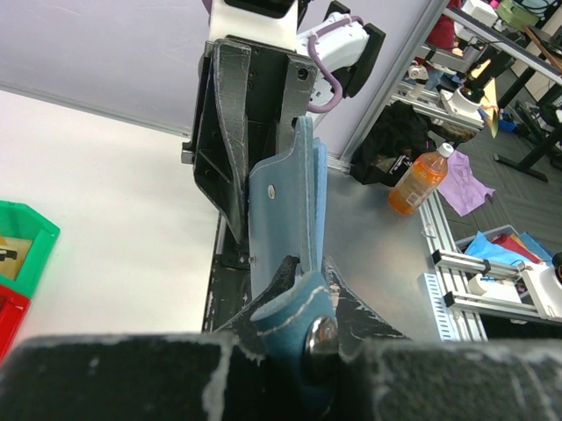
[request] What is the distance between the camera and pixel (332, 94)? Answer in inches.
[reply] 24.0 in
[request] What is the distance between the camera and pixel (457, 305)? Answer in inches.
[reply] 31.4 in
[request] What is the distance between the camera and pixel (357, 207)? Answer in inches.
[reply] 36.1 in
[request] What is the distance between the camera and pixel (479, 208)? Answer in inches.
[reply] 106.9 in
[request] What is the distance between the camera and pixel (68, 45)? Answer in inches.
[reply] 31.9 in
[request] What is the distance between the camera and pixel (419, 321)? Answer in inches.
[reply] 29.6 in
